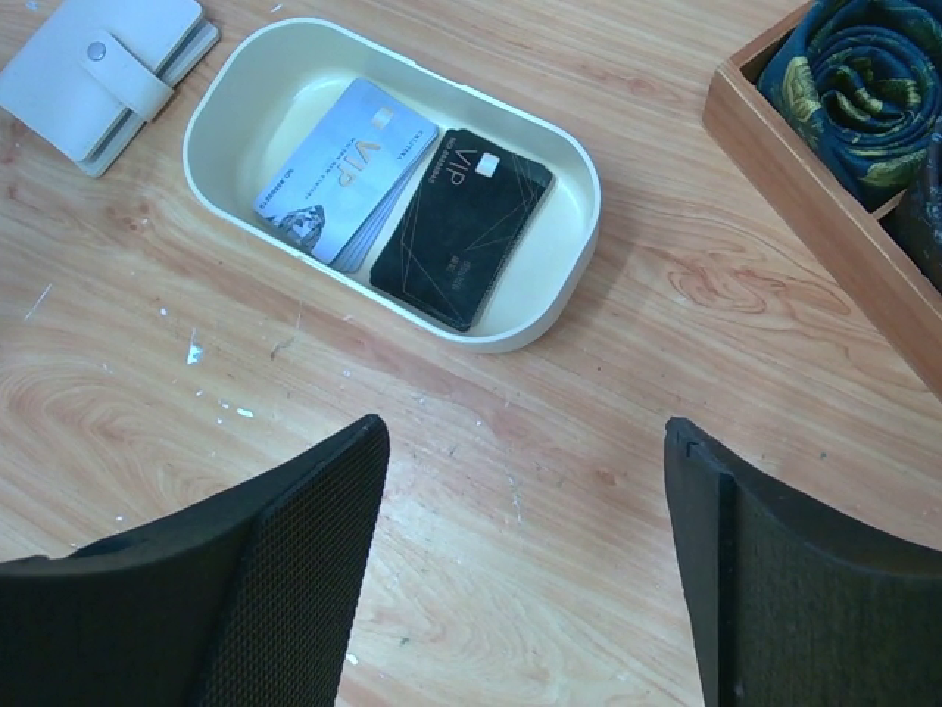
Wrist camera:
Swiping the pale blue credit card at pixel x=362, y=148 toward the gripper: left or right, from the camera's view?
Right
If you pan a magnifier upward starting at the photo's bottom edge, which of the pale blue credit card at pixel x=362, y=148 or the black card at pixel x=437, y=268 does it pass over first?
The black card
